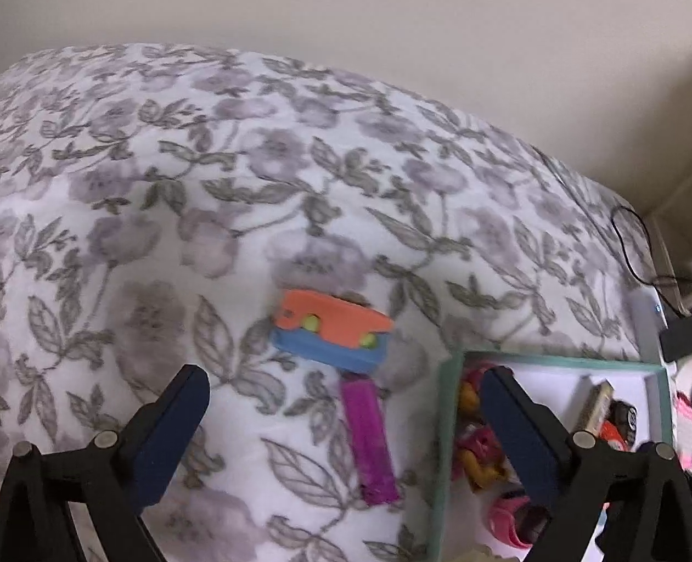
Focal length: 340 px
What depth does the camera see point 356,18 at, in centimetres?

Roughly 32.9 cm from the viewpoint.

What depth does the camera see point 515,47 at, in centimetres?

Roughly 31.3 cm from the viewpoint.

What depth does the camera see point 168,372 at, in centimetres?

Roughly 18.2 cm from the viewpoint.

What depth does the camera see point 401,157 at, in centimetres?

Roughly 31.3 cm from the viewpoint.

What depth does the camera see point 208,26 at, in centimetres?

Roughly 35.0 cm from the viewpoint.

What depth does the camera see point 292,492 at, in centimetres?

Roughly 16.6 cm from the viewpoint.

